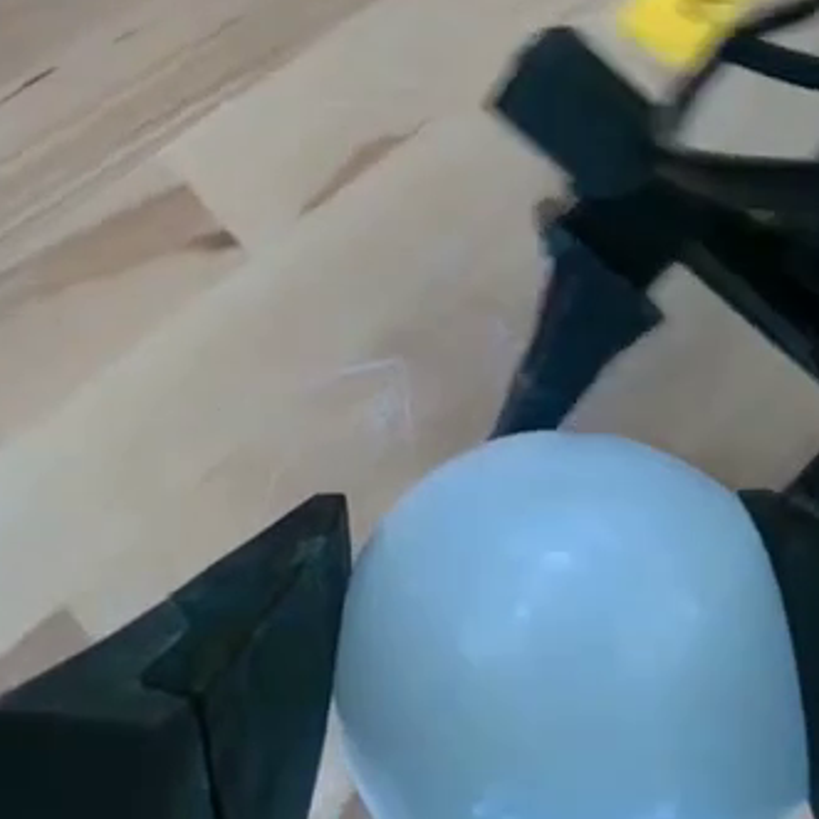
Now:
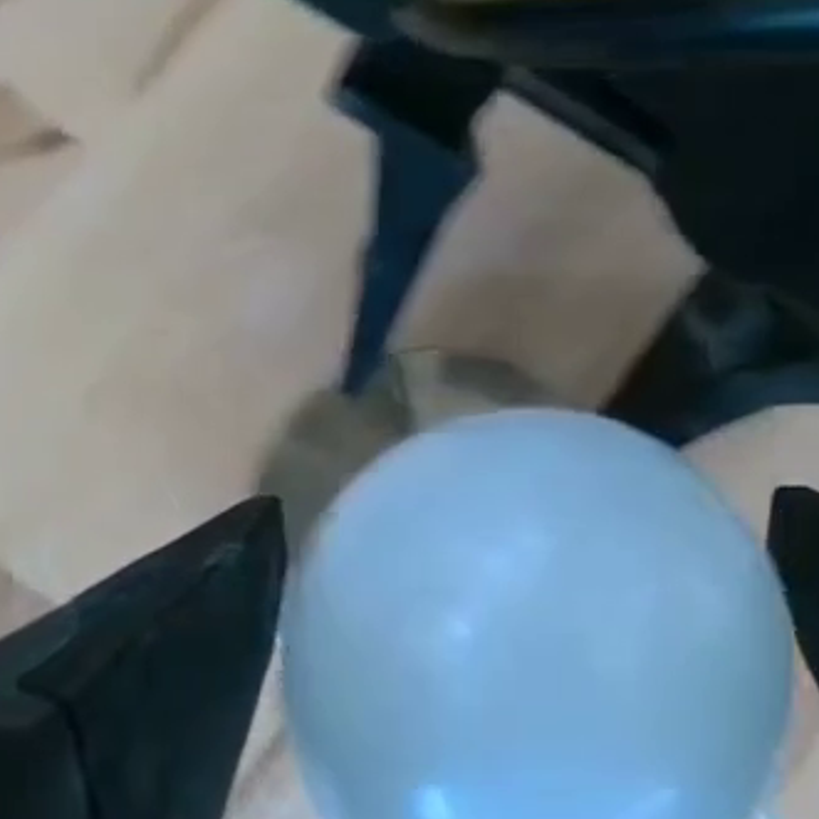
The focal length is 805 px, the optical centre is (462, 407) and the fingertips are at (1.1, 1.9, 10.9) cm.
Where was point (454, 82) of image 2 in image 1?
[650, 241]
